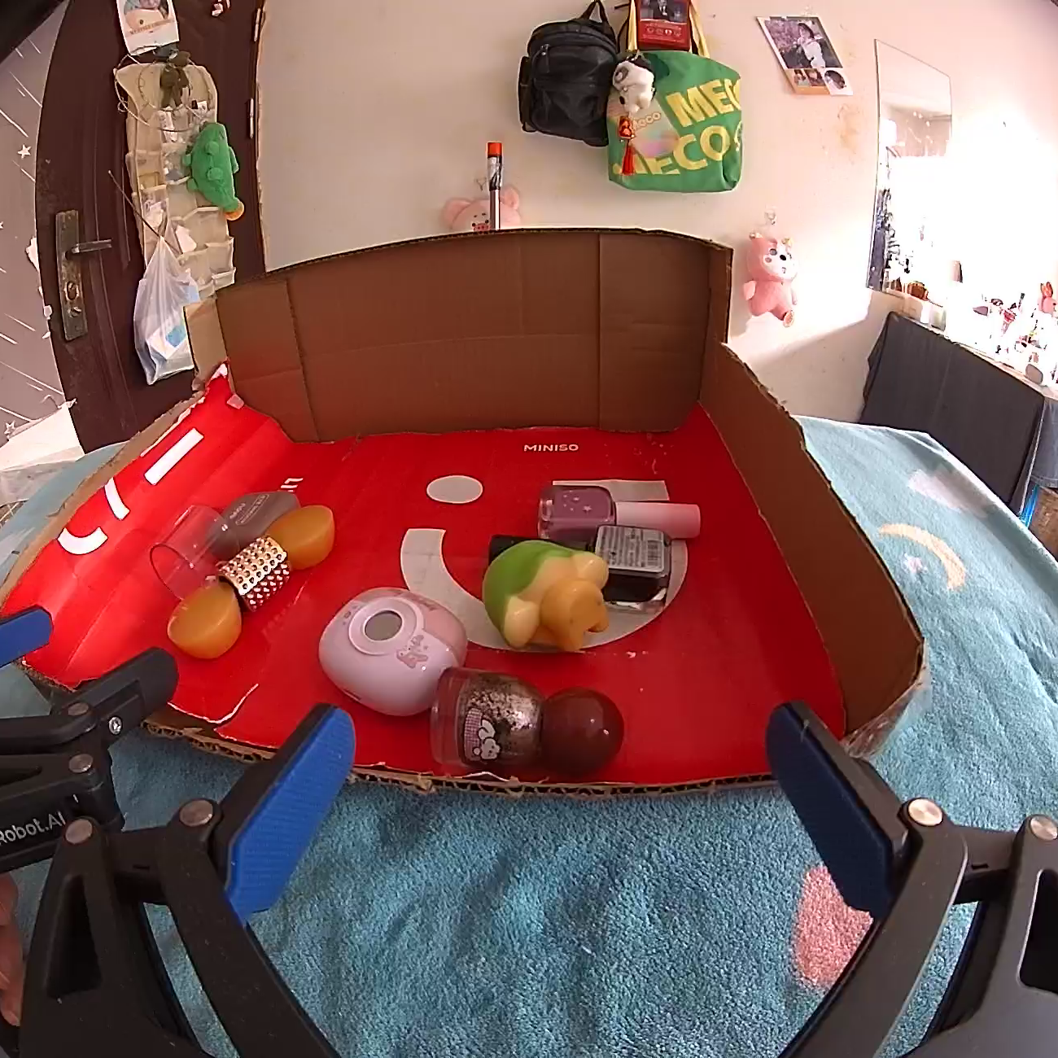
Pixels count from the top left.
If the green-and-yellow toy seen at (x=540, y=589) stays put, which way does the red-lined cardboard tray seen at (x=784, y=604) go to reach it, right or left? Return JSON.
Answer: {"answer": "left"}
Horizontal position check: is the red-lined cardboard tray seen at (x=784, y=604) right or left of the cardboard box seen at (x=522, y=328) in the image? Return JSON.
Answer: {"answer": "right"}
Seen from the camera, does the green-and-yellow toy seen at (x=540, y=589) appear closer or farther than the cardboard box seen at (x=522, y=328)? Return JSON.
Answer: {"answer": "closer"}
Is the green-and-yellow toy seen at (x=540, y=589) less than 10 cm wide from edge to edge? Return JSON.
Answer: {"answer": true}
If the red-lined cardboard tray seen at (x=784, y=604) is the reference, is the cardboard box seen at (x=522, y=328) farther from the camera or closer? Return JSON.
Answer: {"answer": "farther"}
